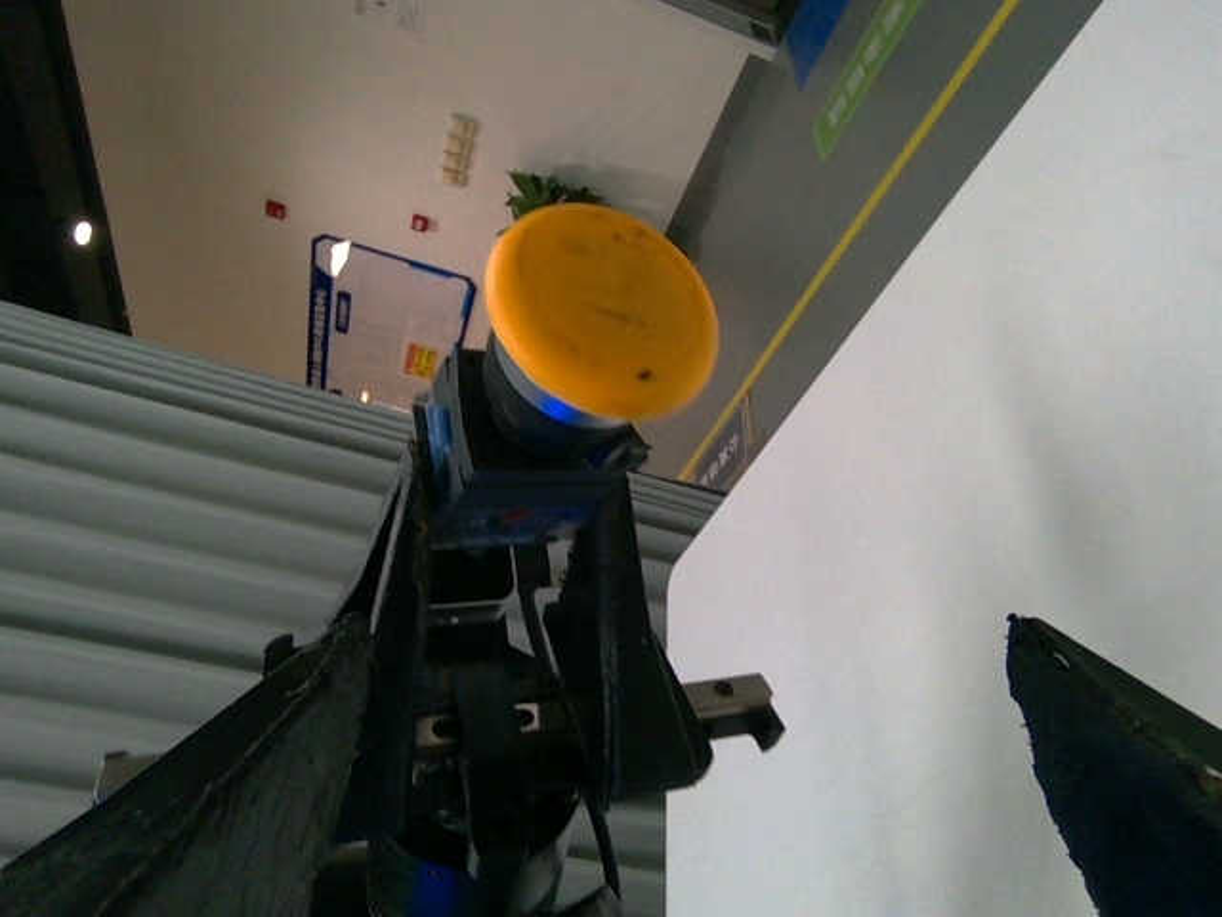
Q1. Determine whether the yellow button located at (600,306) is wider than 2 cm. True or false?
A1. true

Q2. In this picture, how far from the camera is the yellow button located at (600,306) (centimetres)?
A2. 11.0 cm

